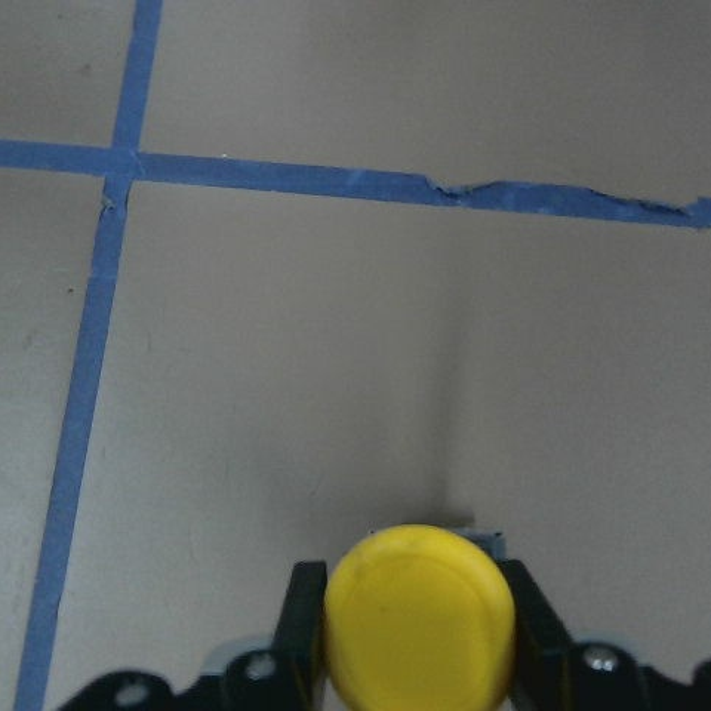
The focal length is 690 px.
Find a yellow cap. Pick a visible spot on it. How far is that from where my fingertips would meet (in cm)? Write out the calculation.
Where the fingertips would meet: pixel (407, 603), depth ≈ 16.0 cm
Yellow cap: pixel (418, 603), depth ≈ 12.8 cm
Ahead = object depth - fingertip depth = 12.8 - 16.0 = -3.2 cm
Right of the fingertips ≈ 0.0 cm
Down from the fingertips ≈ -1.2 cm
Total distance = sqrt(ahead^2 + right^2 + down^2) = sqrt((-3.2)^2 + 0.0^2 + (-1.2)^2) = 3.4 cm
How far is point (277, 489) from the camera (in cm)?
21.7
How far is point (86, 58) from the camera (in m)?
0.242
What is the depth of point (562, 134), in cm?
21.6
